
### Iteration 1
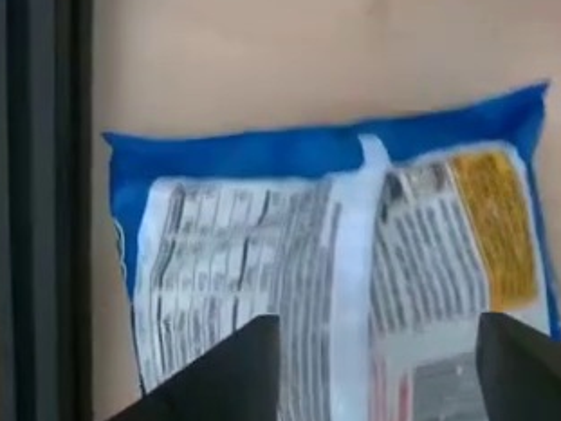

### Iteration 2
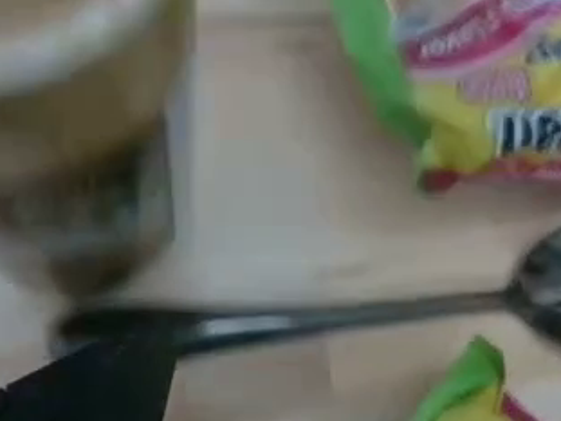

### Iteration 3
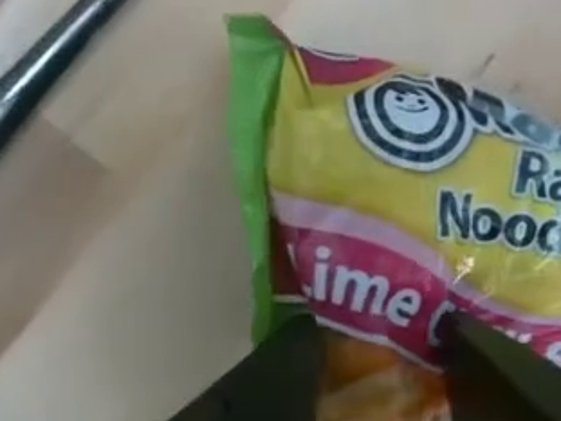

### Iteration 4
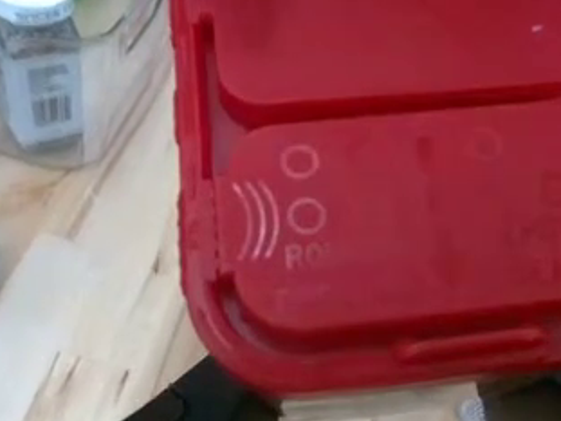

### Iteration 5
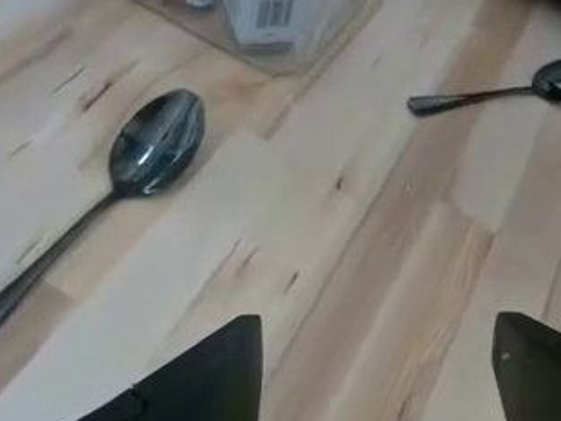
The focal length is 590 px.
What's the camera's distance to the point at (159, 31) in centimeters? 41.4
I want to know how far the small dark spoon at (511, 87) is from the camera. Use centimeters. 45.2
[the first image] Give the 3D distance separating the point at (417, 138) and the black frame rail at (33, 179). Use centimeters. 10.1
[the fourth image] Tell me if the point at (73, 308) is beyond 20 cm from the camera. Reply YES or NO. YES
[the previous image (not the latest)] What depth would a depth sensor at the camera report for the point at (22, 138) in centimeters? 38.5
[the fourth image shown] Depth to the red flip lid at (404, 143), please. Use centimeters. 5.6
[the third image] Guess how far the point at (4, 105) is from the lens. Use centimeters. 10.9
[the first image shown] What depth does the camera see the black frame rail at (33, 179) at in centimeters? 16.2
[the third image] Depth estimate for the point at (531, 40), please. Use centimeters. 13.9
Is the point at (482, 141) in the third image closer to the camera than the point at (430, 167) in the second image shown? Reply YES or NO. YES
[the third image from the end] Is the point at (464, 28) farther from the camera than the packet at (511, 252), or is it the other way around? point at (464, 28)
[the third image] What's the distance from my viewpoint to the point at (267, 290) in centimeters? 10.2
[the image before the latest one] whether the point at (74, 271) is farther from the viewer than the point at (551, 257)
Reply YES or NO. YES
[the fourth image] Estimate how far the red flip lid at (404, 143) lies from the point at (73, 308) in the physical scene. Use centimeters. 31.6
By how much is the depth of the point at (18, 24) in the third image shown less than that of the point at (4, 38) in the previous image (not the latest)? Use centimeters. 23.4
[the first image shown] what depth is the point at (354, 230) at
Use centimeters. 12.9
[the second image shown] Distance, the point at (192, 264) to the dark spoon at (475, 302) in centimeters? 8.9
